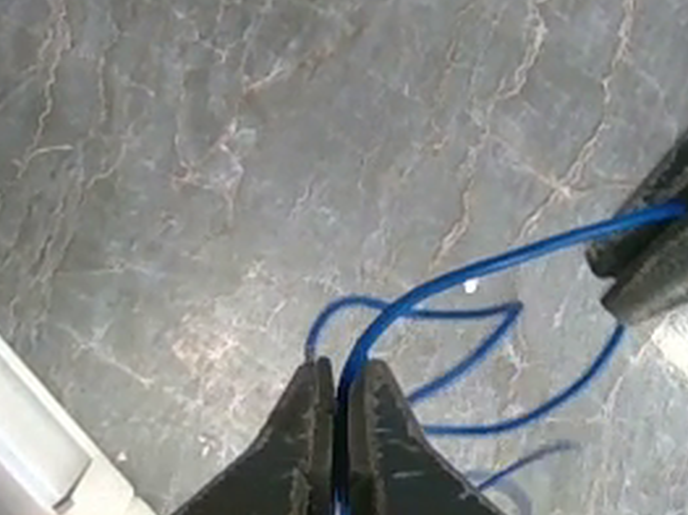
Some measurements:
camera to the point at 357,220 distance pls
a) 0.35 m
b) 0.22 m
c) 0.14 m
a) 0.35 m
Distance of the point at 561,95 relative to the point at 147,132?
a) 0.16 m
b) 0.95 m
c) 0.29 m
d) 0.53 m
a) 0.16 m
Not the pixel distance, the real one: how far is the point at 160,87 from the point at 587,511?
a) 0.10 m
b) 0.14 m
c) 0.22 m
c) 0.22 m
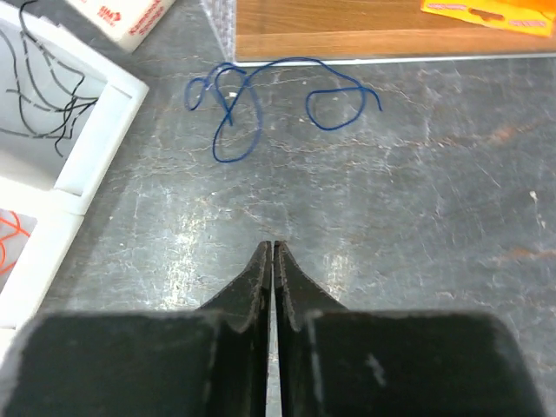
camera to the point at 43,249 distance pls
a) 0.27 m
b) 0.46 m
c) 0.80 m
a) 0.27 m
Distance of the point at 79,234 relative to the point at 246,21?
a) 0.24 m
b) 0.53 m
a) 0.24 m
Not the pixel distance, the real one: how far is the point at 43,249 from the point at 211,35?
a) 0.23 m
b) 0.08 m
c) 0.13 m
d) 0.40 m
a) 0.23 m
